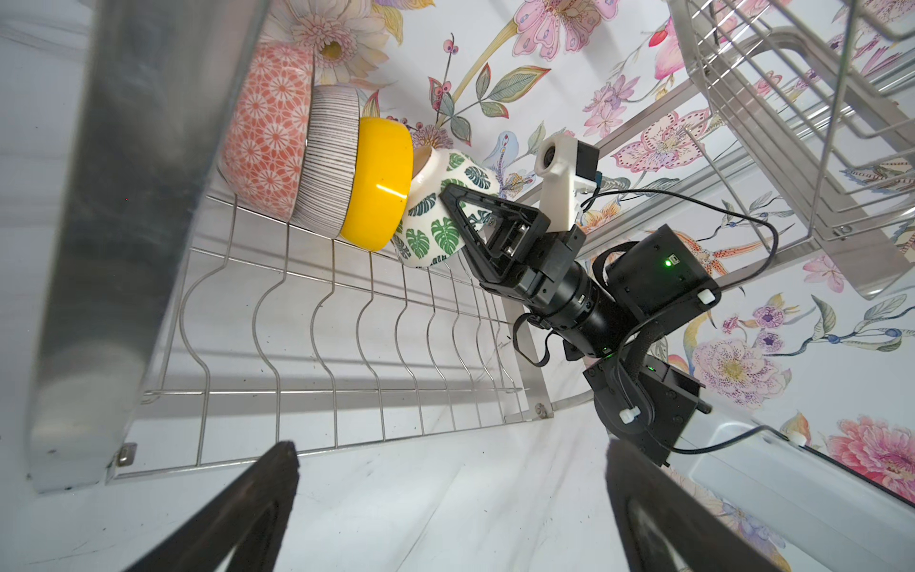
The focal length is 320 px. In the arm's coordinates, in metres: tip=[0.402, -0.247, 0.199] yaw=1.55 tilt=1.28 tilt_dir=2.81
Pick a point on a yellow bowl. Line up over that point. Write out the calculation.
Yellow bowl: at (378, 188)
Going straight down, the gripper lands at: (242, 511)
Error right in the image ≈ -0.010 m, after correcting for the viewing angle (in raw pixels, the point is right of the landing spot)
Error up in the image ≈ 0.182 m
Image right, in the arm's axes = (cos(yaw), sin(yaw)) = (cos(1.55), sin(1.55)) = (0.021, 1.000)
Image up, in the arm's axes = (-sin(yaw), cos(yaw)) = (-1.000, 0.021)
Move = error right × image right + error up × image up = -0.010 × (0.021, 1.000) + 0.182 × (-1.000, 0.021) = (-0.182, -0.006) m
New position = tip + move = (0.402, -0.247) + (-0.182, -0.006) = (0.220, -0.253) m
Distance to move = √((-0.182)² + (-0.006)²) = 0.182 m
Lined up before the move (within 0.02 m)? 0.182 ≥ 0.02, so no
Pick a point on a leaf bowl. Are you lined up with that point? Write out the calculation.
Leaf bowl: at (436, 233)
Going straight down, the gripper lands at: (242, 511)
Error right in the image ≈ 0.042 m
Error up in the image ≈ 0.169 m
Image right, in the arm's axes = (cos(yaw), sin(yaw)) = (cos(1.55), sin(1.55)) = (0.021, 1.000)
Image up, in the arm's axes = (-sin(yaw), cos(yaw)) = (-1.000, 0.021)
Move = error right × image right + error up × image up = 0.042 × (0.021, 1.000) + 0.169 × (-1.000, 0.021) = (-0.168, 0.046) m
New position = tip + move = (0.402, -0.247) + (-0.168, 0.046) = (0.234, -0.201) m
Distance to move = √((-0.168)² + 0.046²) = 0.174 m
Lined up (within 0.02 m)? 0.174 ≥ 0.02, so no
